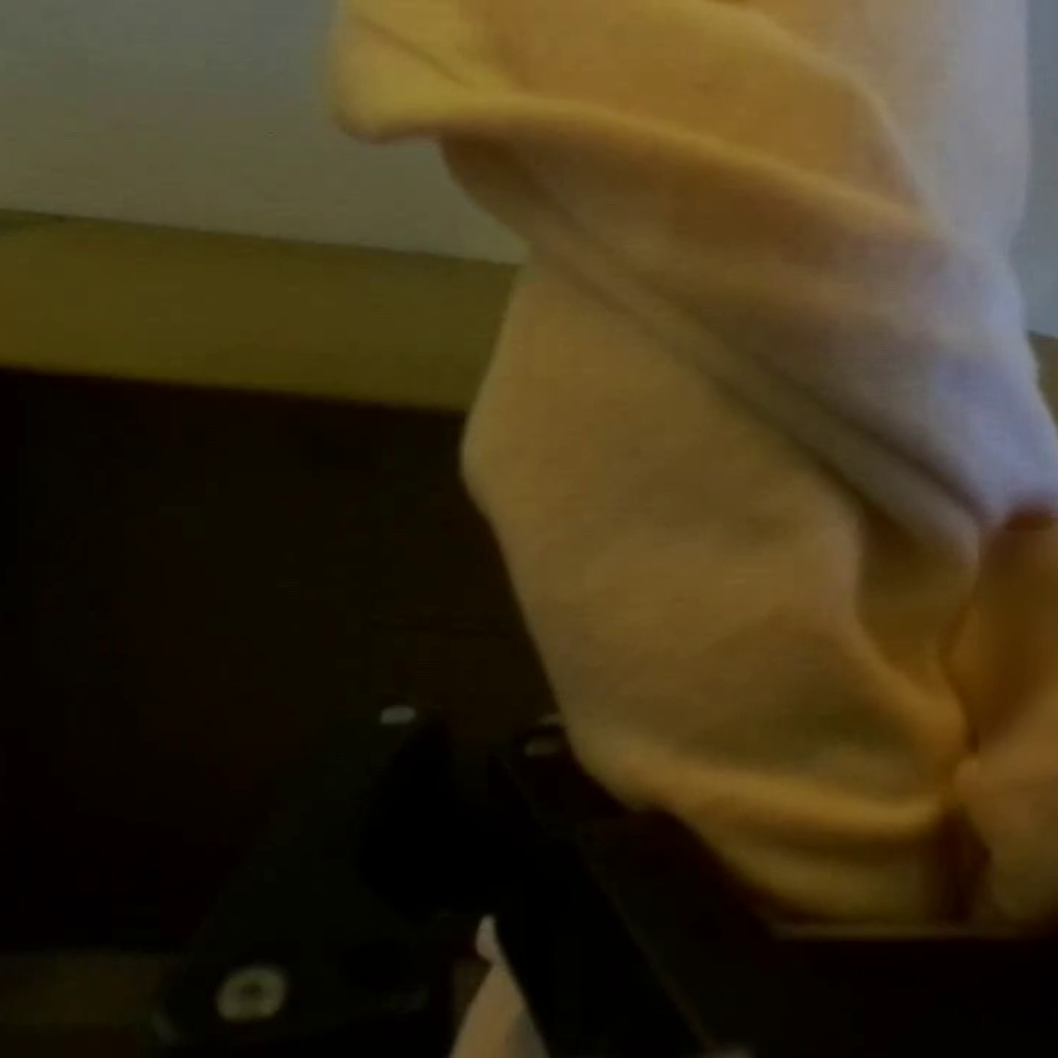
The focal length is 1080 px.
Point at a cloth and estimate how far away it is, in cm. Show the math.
Position in the image: (750, 545)
Edge pixels: (501, 551), (1031, 354)
Span in pixels = sqrt((1031 - 501)**2 + (551 - 354)**2) = 565 px
Actual span ~ 5.5 cm
Distance = focal length * actual span / span in pixels = 1080 * 5.5 / 565 = 10.5 cm
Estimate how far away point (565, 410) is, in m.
0.103
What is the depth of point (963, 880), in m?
0.097
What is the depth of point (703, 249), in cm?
9.3
